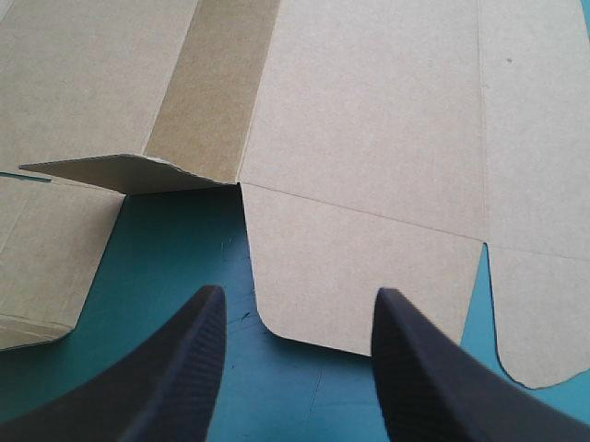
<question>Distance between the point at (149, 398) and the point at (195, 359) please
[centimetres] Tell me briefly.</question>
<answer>Straight-line distance, the point at (149, 398) to the point at (195, 359): 2.2 centimetres.</answer>
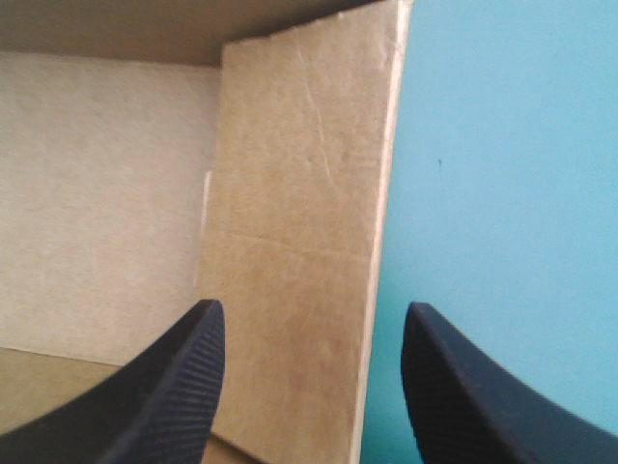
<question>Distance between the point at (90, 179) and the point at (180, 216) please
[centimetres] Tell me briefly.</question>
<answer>Straight-line distance, the point at (90, 179) to the point at (180, 216): 6.0 centimetres.</answer>
